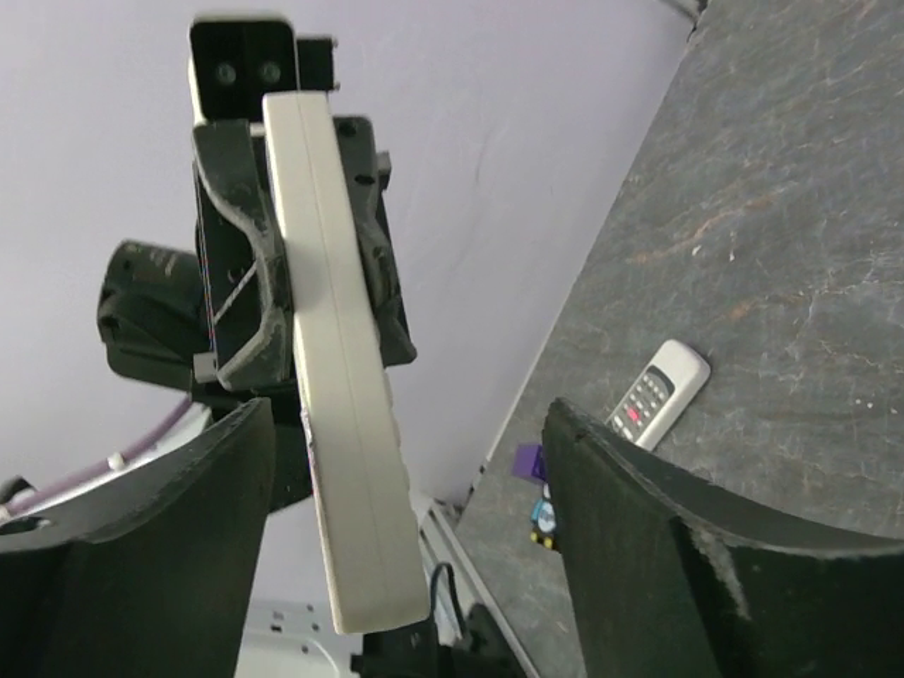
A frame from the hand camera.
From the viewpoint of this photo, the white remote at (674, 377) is 476 mm away.
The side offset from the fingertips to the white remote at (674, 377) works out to 204 mm to the right.
